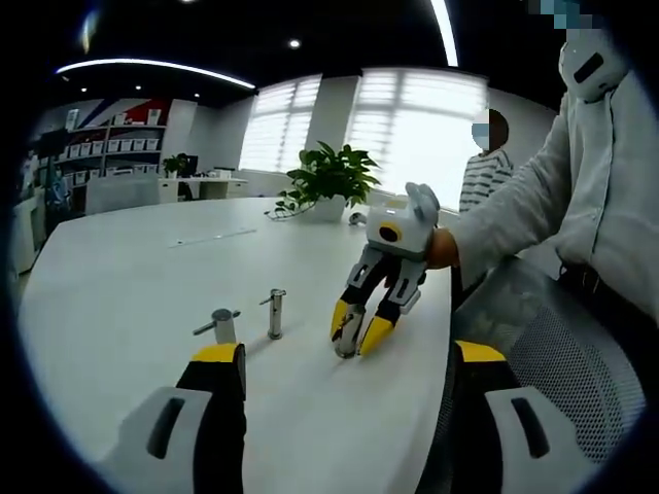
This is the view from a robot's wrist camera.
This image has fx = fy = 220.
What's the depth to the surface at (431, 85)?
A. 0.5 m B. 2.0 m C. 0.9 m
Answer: B
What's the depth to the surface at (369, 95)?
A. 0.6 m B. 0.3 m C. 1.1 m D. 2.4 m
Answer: D
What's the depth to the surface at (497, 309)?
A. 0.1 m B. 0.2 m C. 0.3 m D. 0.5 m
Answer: C
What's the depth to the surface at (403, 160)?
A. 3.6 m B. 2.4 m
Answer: B
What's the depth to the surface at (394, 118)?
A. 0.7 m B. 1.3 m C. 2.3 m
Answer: C
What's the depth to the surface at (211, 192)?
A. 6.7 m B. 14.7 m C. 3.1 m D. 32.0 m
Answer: C
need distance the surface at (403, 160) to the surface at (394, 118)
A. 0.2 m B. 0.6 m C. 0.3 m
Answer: B
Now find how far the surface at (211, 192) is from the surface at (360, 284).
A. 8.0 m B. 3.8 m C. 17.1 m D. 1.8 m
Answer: B
